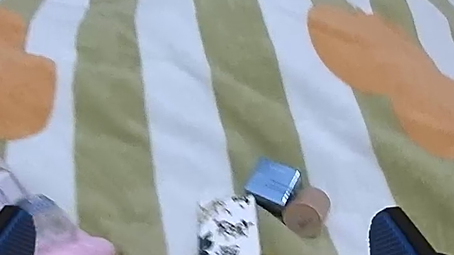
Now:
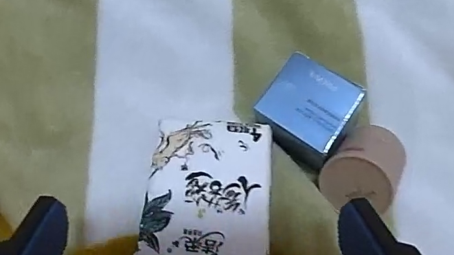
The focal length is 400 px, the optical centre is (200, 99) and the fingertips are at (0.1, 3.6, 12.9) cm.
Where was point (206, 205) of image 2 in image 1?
[228, 235]
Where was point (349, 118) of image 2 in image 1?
[294, 186]
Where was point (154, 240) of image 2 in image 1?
[207, 254]
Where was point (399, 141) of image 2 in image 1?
[324, 192]
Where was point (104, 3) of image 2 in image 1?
[153, 141]
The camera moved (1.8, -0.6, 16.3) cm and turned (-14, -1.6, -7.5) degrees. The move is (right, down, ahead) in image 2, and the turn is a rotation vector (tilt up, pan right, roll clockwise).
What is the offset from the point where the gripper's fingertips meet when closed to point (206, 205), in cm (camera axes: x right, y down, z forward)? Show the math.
In image 1: (228, 235)
Lens distortion: too large to triangulate
Depth by eye ≈ 13.9 cm
Right of the camera = (x − centre x) × depth ÷ focal length = (206 − 200) × 13.9 ÷ 400 = 0.2 cm
Down from the camera = (y − centre y) × depth ÷ focal length = (205 − 99) × 13.9 ÷ 400 = 3.7 cm
Offset = (right, down, depth) − fingertips = (0.2, 3.7, 13.9) − (0.1, 3.6, 12.9) = (0.1, 0.1, 1.0) cm
Between the fingers? maybe
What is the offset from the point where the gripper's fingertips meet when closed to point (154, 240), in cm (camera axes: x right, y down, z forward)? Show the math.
In image 1: (207, 254)
Lens distortion: too large to triangulate
Depth by eye ≈ 13.1 cm
Right of the camera ≈ -1.6 cm
Down from the camera ≈ 4.9 cm
Offset = (right, down, depth) − fingertips = (-1.6, 4.9, 13.1) − (0.1, 3.6, 12.9) = (-1.7, 1.3, 0.2) cm
Between the fingers? maybe
